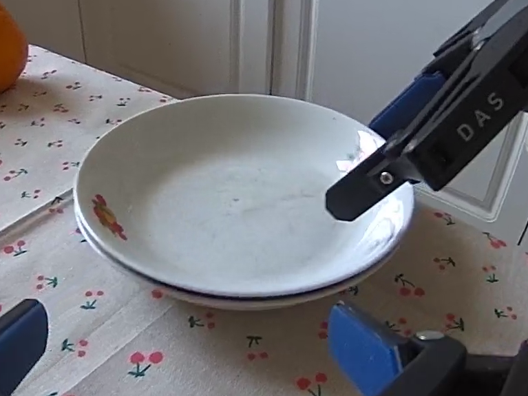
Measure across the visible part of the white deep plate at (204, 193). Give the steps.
Physical size ≈ 17.2 cm
Opposite edges: (75, 196), (412, 196)
Size in pixels = 412 - 75 = 337 px
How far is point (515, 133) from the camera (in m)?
0.732
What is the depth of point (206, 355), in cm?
22.1
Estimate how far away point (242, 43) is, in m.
1.028
